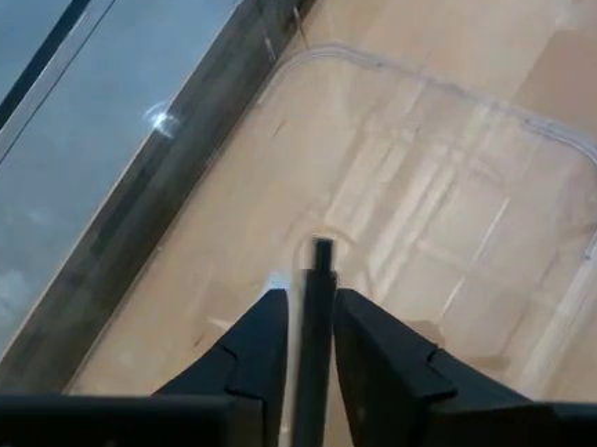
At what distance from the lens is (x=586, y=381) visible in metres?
0.150

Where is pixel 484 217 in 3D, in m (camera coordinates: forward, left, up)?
(0.172, -0.069, 0.002)

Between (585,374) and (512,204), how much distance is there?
0.062 metres

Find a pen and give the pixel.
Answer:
(319, 277)

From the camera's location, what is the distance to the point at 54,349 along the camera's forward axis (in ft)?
0.594

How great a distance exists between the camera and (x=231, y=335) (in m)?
0.078

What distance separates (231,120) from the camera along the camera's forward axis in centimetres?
20.5

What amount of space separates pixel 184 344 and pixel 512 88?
168 mm

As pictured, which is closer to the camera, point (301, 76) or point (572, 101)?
point (572, 101)

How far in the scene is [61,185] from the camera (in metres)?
0.194

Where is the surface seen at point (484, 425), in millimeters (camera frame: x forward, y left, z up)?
(42, -17, -19)

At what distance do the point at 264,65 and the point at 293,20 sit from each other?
28 mm

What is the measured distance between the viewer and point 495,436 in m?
0.040

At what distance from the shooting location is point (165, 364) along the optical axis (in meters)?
0.178

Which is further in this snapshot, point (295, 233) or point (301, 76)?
point (301, 76)

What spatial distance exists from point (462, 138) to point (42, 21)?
60.90 inches

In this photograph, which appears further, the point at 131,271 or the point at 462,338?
the point at 131,271

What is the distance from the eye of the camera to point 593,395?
14.9 centimetres
